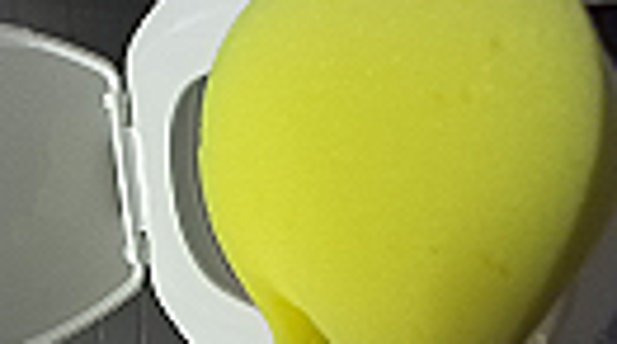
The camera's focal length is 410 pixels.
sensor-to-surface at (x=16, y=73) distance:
17 in
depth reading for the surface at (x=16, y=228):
17 in
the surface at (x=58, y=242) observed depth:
18 in
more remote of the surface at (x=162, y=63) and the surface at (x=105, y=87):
The surface at (x=105, y=87)
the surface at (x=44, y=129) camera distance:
18 in
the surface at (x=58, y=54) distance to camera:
18 in
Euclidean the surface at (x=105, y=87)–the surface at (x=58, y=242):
7 in
